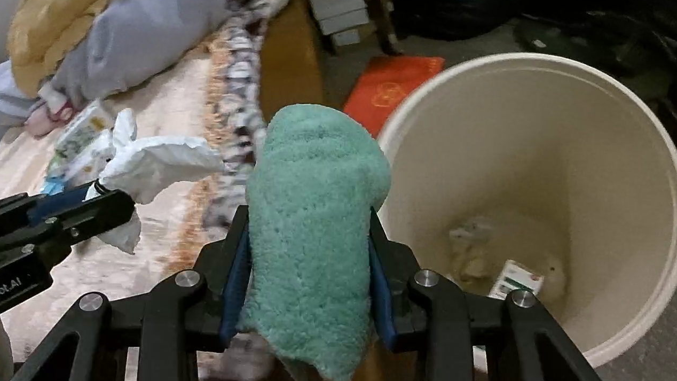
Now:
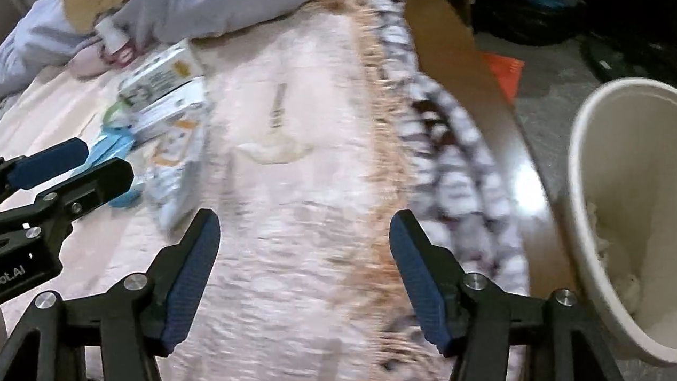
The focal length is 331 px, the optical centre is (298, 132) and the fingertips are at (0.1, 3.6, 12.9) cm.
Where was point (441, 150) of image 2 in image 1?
[241, 168]
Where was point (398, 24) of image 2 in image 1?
[245, 59]
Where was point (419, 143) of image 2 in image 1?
[234, 163]
